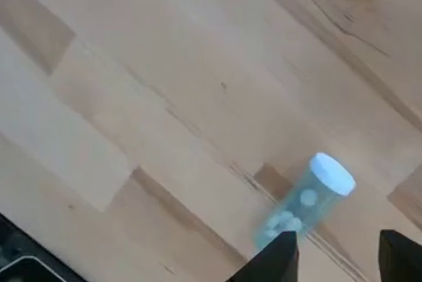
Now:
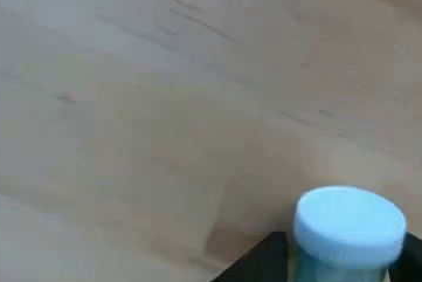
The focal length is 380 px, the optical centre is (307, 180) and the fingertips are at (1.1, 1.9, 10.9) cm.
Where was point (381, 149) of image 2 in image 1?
[352, 148]
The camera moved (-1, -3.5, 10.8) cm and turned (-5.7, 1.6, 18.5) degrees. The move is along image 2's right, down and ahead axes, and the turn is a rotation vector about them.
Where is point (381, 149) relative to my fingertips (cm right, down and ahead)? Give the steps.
Match in image 1: (352, 148)
Lens distortion: small
Corrected for the turn = (352, 148) rotated by (5.7, -1.6, -18.5) degrees = (323, 99)
Disparity in x = 323 - 381 = -58 px
Pixels from centre = 323 - 307 = 16 px
Depth = (focal length * move right - pixels from centre * move ahead) / disparity = (380 * (-1) - 16 * 10.8) / (-58) = (-380 - 172.8) / (-58) = -552.8 / (-58) = 9.5 cm
Right of the camera = (x - centre x) * depth / focal length = (381 - 307) * 9.5 / 380 = 1.9 cm
Down from the camera = (y - centre y) * depth / focal length = (149 - 180) * 9.5 / 380 = -0.8 cm
From the fingertips = (right, down, depth) - fingertips = (1.9, -0.8, 9.5) - (1.1, 1.9, 10.9) = (0.8, -2.7, -1.4) cm
Would closing now pinch that exact spot? no
